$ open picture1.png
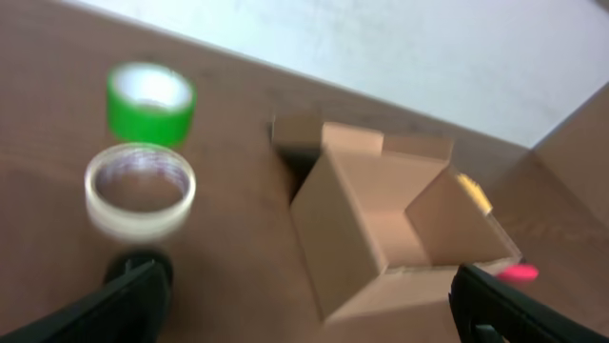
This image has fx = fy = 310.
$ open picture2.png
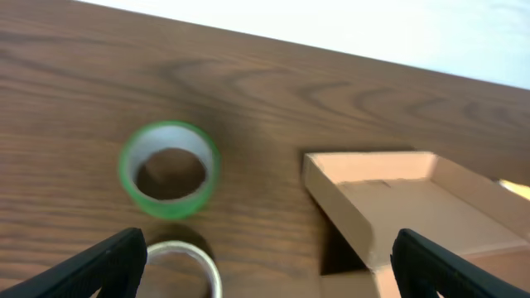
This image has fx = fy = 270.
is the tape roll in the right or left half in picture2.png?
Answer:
Left.
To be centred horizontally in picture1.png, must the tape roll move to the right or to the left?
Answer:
Right.
